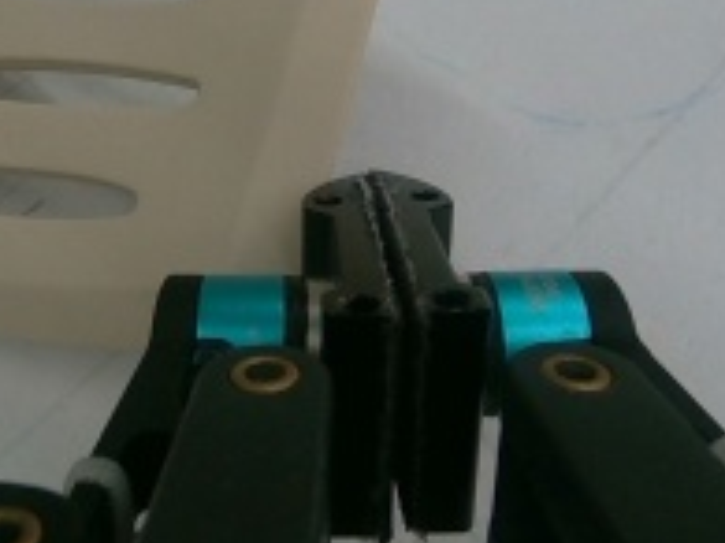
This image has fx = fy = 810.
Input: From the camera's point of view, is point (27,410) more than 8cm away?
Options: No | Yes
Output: Yes
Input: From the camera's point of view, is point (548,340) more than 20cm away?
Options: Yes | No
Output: No
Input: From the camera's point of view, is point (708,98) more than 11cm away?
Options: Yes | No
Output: Yes
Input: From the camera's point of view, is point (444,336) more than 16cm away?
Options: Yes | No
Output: No
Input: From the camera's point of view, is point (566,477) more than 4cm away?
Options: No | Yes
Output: Yes
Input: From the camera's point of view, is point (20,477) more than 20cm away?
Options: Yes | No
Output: No
